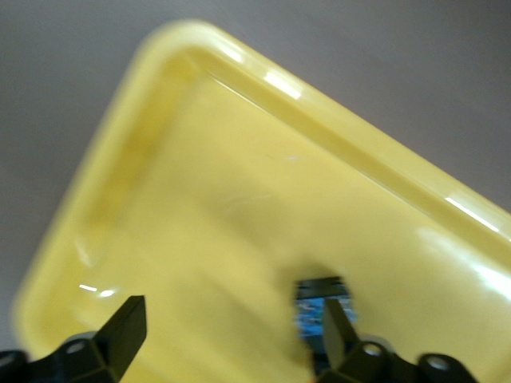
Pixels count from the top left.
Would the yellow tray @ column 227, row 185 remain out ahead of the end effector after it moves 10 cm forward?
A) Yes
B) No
B) No
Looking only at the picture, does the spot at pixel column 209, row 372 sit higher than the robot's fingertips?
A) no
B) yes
A) no
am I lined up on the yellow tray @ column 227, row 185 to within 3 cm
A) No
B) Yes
A) No
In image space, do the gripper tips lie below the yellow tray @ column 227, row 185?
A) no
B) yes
B) yes
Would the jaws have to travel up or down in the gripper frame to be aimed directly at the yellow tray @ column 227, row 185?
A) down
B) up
B) up
